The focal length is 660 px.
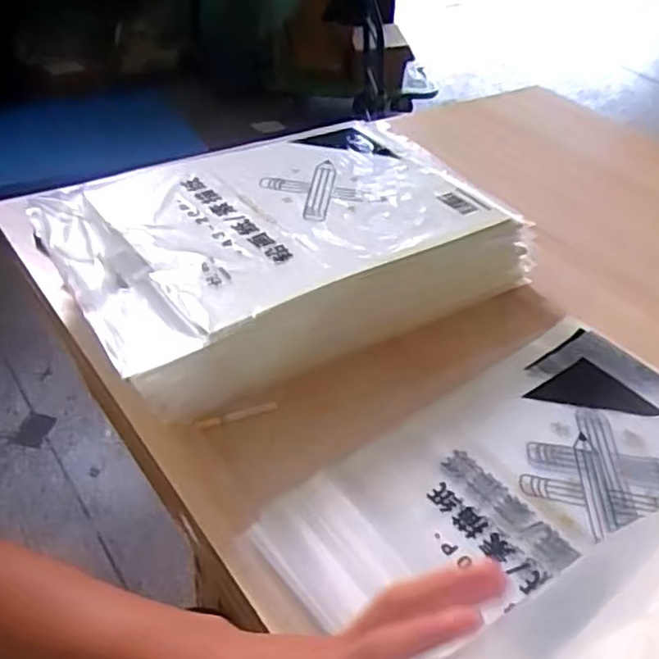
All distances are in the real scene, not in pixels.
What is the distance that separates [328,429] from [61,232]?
357 mm

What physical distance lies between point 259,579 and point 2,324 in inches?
61.05

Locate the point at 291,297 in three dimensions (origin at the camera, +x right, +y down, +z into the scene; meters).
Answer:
(-0.036, -0.030, 0.627)

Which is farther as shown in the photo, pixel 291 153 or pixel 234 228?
pixel 291 153

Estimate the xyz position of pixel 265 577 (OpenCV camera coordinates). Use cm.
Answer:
(-5.1, 19.8, 52.4)

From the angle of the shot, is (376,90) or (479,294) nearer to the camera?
(479,294)

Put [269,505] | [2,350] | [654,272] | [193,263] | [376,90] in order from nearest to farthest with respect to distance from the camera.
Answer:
[269,505], [193,263], [654,272], [2,350], [376,90]

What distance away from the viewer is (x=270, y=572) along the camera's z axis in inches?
20.69

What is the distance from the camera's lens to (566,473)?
2.069ft

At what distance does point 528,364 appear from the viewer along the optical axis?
2.427 ft

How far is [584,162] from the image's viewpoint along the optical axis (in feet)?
3.708

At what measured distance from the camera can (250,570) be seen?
1.736 ft

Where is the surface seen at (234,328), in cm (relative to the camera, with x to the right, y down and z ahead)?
(-8.4, -0.1, 58.2)

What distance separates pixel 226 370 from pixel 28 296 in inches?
56.95

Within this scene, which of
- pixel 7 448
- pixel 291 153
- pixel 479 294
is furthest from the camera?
pixel 7 448

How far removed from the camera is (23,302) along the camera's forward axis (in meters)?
1.844

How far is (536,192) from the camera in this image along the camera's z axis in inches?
43.10

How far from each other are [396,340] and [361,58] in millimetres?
2315

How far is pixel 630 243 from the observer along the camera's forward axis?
1061 millimetres

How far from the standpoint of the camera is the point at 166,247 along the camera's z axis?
66.4 cm

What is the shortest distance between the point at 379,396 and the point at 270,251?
0.191 m

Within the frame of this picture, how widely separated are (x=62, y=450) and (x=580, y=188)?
125.0cm

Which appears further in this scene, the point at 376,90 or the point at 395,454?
the point at 376,90
